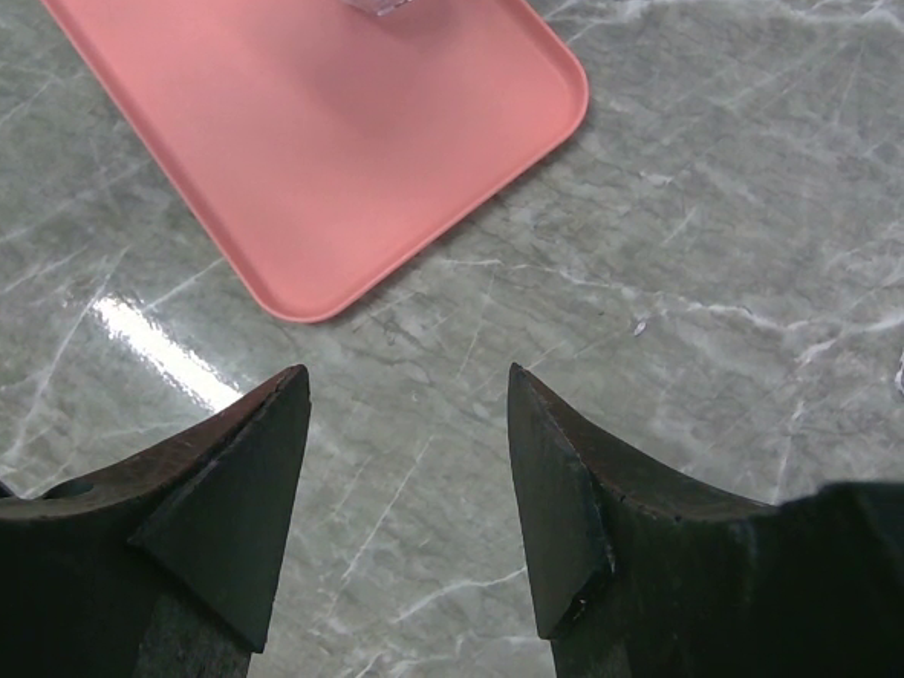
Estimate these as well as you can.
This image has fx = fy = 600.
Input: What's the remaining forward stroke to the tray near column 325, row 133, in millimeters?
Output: 216 millimeters.
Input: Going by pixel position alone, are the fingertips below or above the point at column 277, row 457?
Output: Above.
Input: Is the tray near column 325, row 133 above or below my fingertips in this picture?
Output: Above.
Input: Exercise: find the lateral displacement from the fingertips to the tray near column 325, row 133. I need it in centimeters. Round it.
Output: Left: 5 centimeters.
